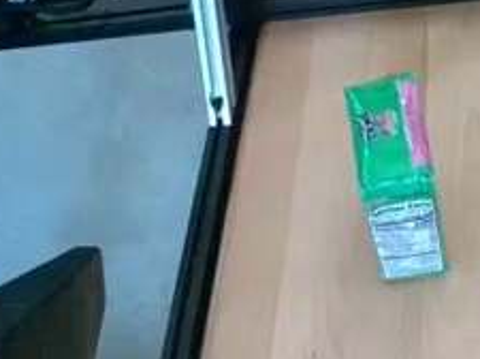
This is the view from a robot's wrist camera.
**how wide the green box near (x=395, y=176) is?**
38 millimeters

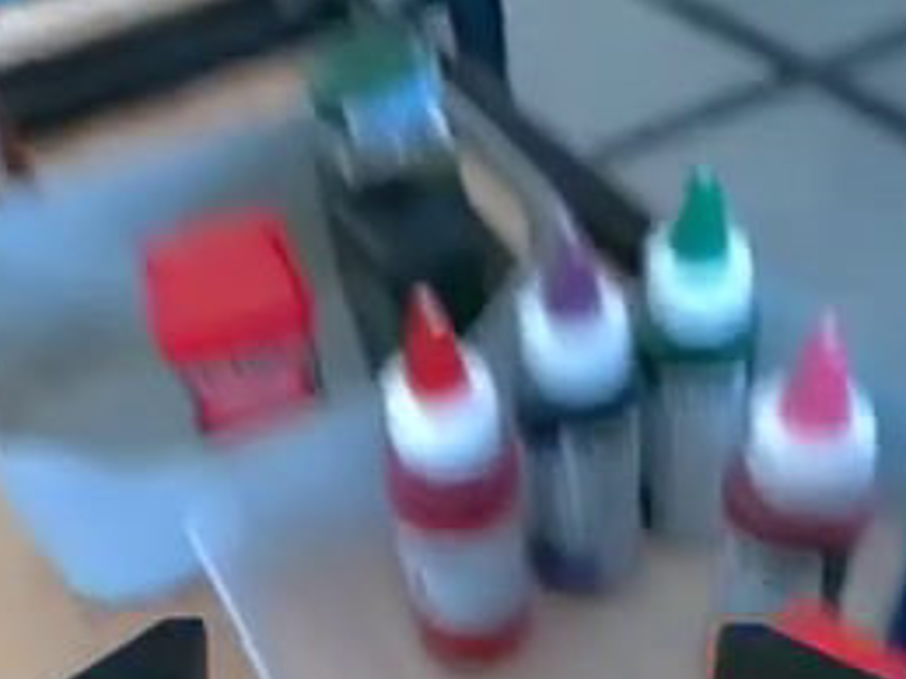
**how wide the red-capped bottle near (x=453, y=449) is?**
33 millimeters

